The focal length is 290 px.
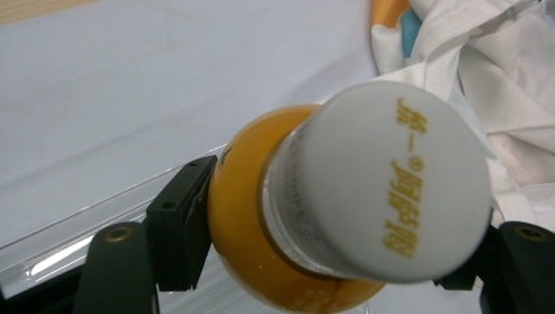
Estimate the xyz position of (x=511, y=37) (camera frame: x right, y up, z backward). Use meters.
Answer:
(0.247, 0.127, -0.299)

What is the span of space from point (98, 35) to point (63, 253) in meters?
0.20

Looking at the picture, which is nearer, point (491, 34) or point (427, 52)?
point (427, 52)

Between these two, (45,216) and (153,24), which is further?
(153,24)

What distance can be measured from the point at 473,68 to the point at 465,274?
13.00 inches

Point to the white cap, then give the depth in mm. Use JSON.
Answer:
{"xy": [381, 179], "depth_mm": 44}

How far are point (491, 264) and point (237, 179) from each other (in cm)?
6.6

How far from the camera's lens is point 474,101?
0.32 m

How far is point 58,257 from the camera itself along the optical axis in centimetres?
23.4

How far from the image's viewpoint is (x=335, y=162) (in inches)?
1.75

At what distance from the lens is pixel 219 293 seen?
0.25m

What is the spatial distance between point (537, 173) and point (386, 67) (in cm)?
20.1

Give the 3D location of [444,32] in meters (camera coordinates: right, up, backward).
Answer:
(0.147, 0.110, -0.248)

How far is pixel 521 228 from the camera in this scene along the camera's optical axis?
6.8cm

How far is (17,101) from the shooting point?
0.24m

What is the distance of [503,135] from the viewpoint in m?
0.30

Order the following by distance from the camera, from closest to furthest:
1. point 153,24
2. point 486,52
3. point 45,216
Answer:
point 45,216
point 153,24
point 486,52

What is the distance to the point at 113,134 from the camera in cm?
25.7
